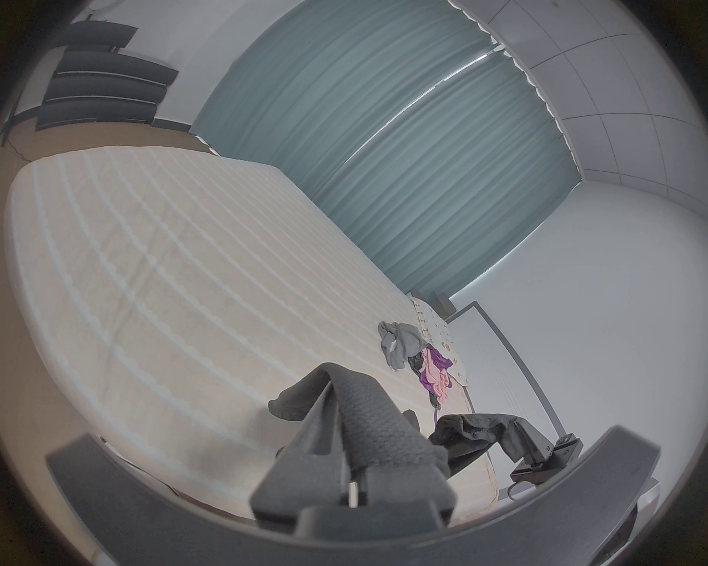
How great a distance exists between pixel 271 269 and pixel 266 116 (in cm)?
175.8

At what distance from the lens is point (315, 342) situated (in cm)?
45.5

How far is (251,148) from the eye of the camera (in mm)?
1432

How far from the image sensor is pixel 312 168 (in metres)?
1.506

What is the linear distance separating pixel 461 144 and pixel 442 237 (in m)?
0.863

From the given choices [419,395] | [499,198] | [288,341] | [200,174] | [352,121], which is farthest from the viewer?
[499,198]

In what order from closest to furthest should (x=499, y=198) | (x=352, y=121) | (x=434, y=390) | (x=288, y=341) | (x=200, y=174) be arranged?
1. (x=288, y=341)
2. (x=200, y=174)
3. (x=434, y=390)
4. (x=352, y=121)
5. (x=499, y=198)

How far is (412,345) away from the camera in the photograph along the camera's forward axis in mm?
699

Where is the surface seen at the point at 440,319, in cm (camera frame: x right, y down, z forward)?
(78.1, 32.7, 160.0)

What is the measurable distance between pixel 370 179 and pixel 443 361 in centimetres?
147.2

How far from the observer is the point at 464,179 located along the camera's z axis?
4.661 feet

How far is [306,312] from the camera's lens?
0.504 m

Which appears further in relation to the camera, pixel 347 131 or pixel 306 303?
pixel 347 131

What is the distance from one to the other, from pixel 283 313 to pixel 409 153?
5.337 ft

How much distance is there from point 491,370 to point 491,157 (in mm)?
1768

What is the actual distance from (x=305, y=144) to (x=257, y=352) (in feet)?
5.682

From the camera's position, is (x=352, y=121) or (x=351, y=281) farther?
(x=352, y=121)

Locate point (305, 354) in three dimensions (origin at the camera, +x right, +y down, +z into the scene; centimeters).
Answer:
(-10.7, 16.2, 40.8)

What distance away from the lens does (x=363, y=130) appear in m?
1.323

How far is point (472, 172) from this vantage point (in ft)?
4.525

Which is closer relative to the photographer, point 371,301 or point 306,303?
point 306,303

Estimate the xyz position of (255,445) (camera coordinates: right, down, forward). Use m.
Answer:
(-0.144, 0.240, 0.208)

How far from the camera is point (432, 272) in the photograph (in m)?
1.872
